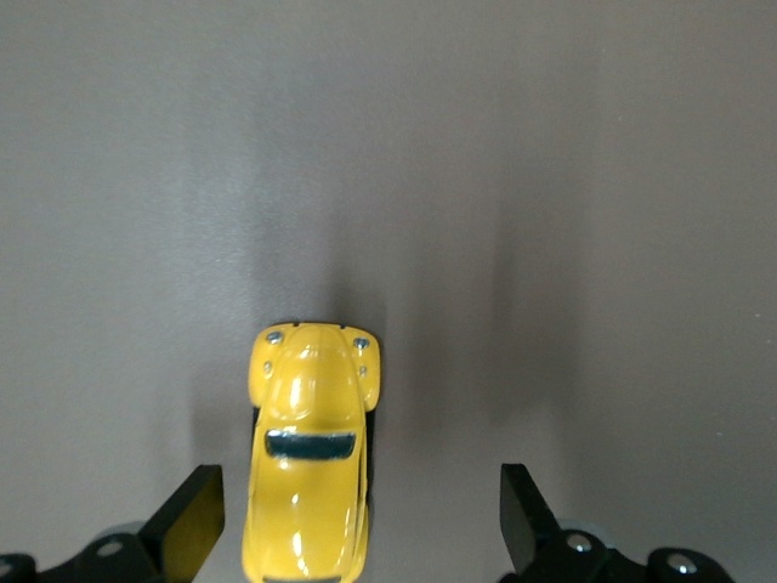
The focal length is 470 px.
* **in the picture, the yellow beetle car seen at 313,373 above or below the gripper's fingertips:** Above
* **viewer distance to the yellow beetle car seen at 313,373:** 16 cm
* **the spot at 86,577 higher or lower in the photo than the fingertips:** Lower
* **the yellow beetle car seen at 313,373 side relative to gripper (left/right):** Left
